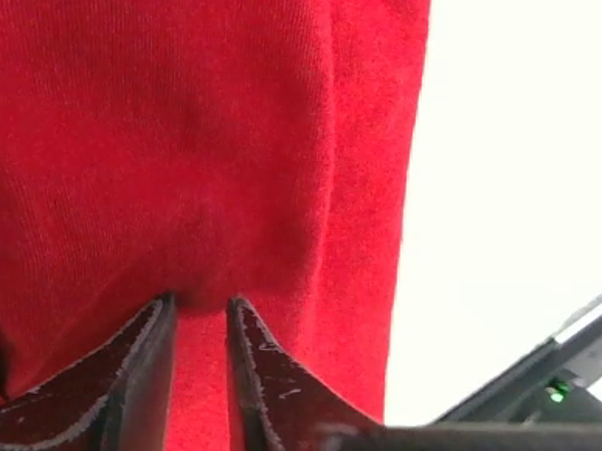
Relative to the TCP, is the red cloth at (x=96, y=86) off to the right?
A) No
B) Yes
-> A
